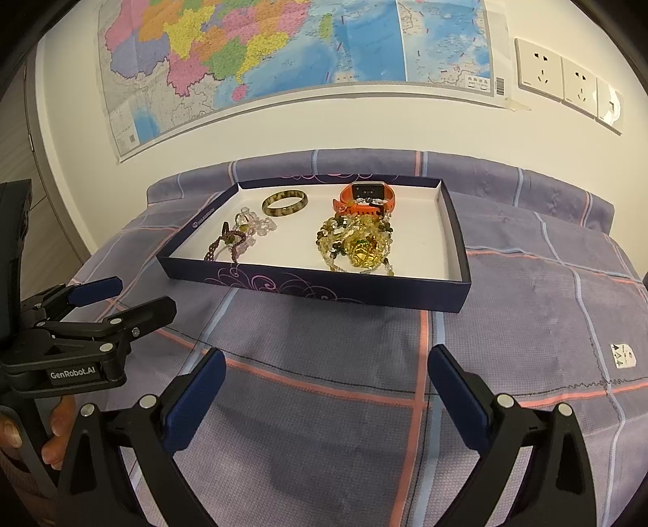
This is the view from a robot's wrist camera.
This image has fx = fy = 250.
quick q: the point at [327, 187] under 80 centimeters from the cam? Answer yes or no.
yes
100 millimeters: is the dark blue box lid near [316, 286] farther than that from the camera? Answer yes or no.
yes
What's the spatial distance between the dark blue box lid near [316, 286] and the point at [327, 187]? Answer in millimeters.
187
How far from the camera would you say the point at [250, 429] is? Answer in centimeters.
12
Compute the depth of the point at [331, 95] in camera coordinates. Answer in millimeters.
305
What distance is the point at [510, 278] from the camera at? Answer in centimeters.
18
